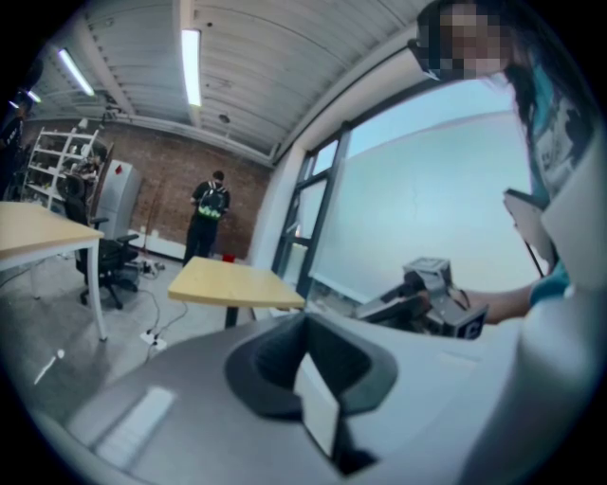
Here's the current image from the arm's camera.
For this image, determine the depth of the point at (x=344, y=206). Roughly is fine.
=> 4 feet
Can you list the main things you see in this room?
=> Tables, office chair, shelves, people, window, ceiling lights
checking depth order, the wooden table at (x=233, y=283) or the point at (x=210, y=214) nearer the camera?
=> the wooden table
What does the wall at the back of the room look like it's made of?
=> It looks like it's made of brick.
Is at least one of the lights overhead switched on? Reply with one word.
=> Yes
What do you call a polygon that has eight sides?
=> A polygon with eight sides is called an octagon.
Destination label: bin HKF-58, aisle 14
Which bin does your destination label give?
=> Bin HKF-58
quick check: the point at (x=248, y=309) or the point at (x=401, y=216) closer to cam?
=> the point at (x=401, y=216)
